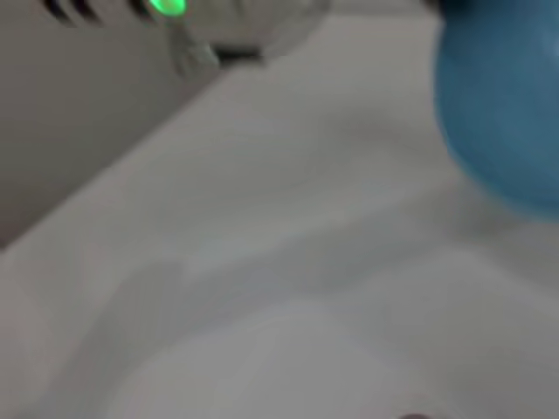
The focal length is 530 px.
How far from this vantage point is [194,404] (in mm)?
360

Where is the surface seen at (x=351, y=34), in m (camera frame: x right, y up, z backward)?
(0.081, 0.216, -0.651)

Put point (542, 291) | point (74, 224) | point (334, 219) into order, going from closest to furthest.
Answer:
point (542, 291), point (334, 219), point (74, 224)

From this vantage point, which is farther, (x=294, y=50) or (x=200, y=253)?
(x=294, y=50)

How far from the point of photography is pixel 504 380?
0.27m

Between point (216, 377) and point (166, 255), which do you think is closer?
point (216, 377)

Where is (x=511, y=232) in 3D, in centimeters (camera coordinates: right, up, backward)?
(14.2, -1.4, -33.5)

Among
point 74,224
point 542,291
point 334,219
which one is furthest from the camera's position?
point 74,224

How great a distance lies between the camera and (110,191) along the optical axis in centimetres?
67.3

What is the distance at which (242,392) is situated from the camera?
0.35 metres

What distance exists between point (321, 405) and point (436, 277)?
0.11 metres

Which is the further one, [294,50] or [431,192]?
[294,50]

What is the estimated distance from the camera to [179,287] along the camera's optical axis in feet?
1.51

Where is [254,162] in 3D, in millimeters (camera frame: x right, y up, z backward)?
(-32, 50, -550)

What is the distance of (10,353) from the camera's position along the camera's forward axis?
501 millimetres

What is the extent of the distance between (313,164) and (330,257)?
5.03 inches

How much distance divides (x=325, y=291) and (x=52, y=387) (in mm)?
244

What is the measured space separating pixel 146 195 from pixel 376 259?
338 millimetres

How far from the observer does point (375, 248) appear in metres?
0.38

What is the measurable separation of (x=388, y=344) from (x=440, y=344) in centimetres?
3.1

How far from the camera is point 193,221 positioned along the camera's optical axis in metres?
0.53

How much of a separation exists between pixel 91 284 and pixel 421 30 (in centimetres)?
43.3

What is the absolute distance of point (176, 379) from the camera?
1.261ft
